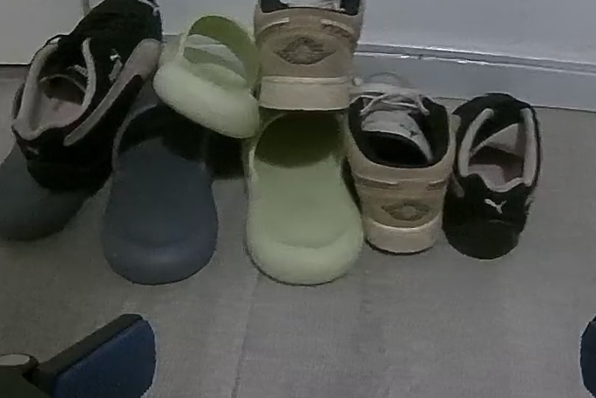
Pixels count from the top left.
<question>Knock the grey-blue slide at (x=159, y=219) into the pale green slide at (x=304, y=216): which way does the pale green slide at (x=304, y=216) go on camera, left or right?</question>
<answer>right</answer>
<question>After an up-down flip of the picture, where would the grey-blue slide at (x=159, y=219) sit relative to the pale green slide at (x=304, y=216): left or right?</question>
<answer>left</answer>
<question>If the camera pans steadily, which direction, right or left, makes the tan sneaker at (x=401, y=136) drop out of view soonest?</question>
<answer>left</answer>
